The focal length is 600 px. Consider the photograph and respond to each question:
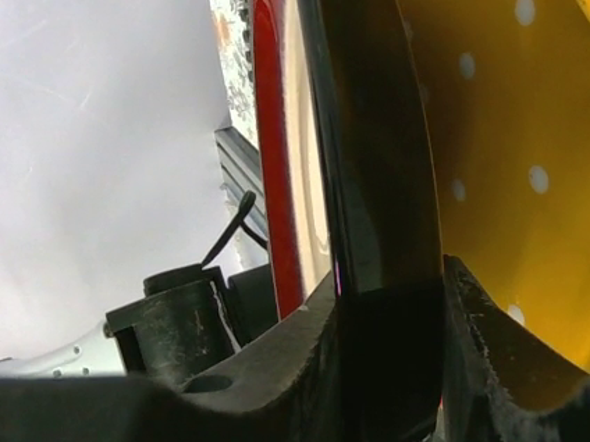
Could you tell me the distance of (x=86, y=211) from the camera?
73.7 centimetres

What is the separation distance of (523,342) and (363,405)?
4.1 centimetres

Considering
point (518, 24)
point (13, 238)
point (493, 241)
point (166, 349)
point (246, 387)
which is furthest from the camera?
point (13, 238)

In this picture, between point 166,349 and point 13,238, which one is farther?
point 13,238

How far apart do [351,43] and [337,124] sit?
18mm

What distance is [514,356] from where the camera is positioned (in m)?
0.079

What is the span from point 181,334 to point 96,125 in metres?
0.346

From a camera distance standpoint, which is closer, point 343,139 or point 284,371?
point 284,371

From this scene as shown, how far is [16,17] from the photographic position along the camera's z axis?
2.074 ft

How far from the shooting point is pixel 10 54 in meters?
0.645

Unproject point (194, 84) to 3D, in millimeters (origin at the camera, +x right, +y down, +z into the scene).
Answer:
(-113, -158, 716)

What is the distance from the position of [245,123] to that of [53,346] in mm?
399

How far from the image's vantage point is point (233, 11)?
0.520 meters

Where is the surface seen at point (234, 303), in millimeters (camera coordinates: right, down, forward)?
(-44, 62, 476)

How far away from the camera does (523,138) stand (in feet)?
0.500

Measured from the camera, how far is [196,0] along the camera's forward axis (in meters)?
0.676

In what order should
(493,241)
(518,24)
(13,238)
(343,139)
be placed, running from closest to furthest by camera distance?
(343,139) < (518,24) < (493,241) < (13,238)

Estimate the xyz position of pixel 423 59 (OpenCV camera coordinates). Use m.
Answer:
(0.041, -0.052, 0.187)

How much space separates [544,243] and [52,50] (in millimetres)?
616

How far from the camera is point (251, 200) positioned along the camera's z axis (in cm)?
58.9

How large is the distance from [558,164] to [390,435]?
76mm

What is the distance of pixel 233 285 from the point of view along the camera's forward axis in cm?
48.3

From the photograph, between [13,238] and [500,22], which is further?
[13,238]
